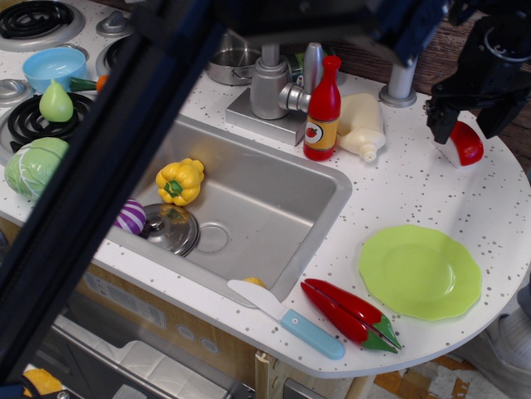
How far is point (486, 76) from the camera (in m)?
0.42
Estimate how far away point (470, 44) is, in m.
0.44
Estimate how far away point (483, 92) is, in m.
0.44
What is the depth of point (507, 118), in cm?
47.3
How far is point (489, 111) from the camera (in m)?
0.49
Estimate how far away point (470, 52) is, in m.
0.44
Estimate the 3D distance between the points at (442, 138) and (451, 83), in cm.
5.7
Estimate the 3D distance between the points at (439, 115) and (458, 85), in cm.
3.1
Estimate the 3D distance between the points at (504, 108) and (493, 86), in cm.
4.6
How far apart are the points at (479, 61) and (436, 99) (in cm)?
4.5
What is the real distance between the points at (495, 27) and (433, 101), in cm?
7.8
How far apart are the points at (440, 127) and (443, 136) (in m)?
0.02
